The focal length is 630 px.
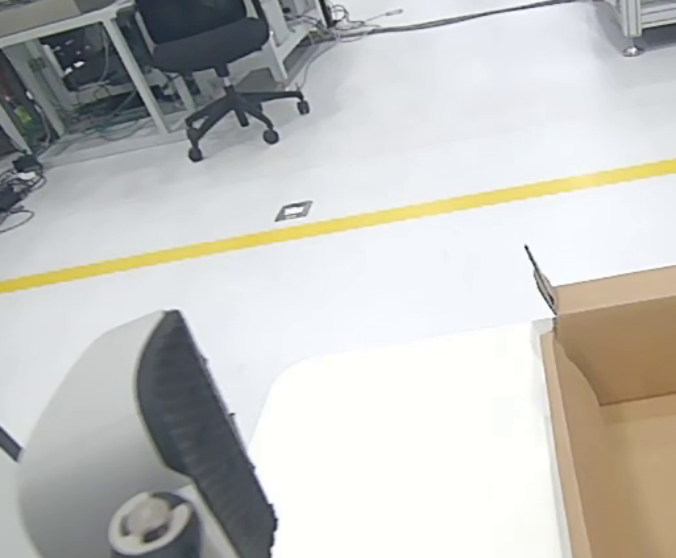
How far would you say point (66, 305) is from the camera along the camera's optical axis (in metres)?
2.49

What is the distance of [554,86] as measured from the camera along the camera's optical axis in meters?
2.81

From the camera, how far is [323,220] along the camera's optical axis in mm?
2420

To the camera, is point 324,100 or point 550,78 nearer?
point 550,78

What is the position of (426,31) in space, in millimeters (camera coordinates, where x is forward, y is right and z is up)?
(4122, 552, 1567)

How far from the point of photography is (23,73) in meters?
4.09

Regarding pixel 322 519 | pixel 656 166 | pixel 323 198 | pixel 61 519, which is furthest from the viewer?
pixel 323 198

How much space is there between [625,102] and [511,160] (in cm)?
60.0

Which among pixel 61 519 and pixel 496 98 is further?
pixel 496 98

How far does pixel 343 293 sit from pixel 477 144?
3.235ft

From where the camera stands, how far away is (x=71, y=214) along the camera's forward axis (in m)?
3.23

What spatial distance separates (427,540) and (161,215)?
2696 mm

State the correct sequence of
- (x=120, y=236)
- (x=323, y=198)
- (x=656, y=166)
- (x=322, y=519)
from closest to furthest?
1. (x=322, y=519)
2. (x=656, y=166)
3. (x=323, y=198)
4. (x=120, y=236)

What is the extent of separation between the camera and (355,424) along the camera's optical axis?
45.3 cm

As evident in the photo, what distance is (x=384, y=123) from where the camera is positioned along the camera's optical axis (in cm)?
304.1

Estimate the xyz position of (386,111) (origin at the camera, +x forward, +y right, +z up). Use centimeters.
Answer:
(317.0, 23.7, 80.6)

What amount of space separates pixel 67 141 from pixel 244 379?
2.87 meters

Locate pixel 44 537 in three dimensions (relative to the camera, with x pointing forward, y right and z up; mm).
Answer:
(99, -42, -37)

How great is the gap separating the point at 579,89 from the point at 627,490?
8.950 feet

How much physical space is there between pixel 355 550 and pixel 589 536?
0.17 m

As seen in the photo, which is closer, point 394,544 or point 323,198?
point 394,544

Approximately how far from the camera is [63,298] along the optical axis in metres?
2.54

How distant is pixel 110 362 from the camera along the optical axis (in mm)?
110
